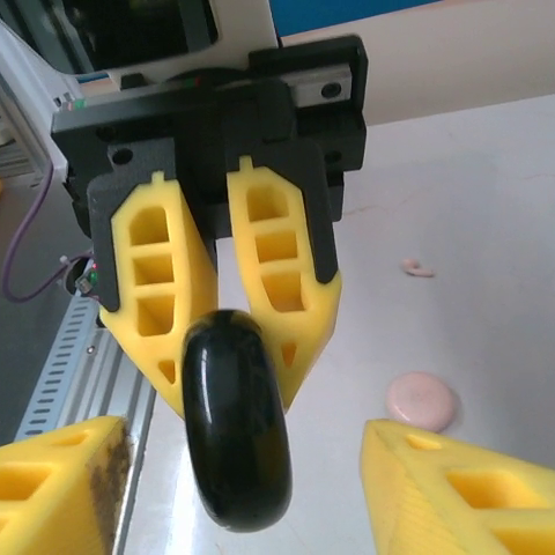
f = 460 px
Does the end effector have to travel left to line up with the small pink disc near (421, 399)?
no
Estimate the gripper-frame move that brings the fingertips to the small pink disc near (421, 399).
right 134 millimeters; down 163 millimeters; forward 195 millimeters
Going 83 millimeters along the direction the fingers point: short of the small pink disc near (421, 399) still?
yes
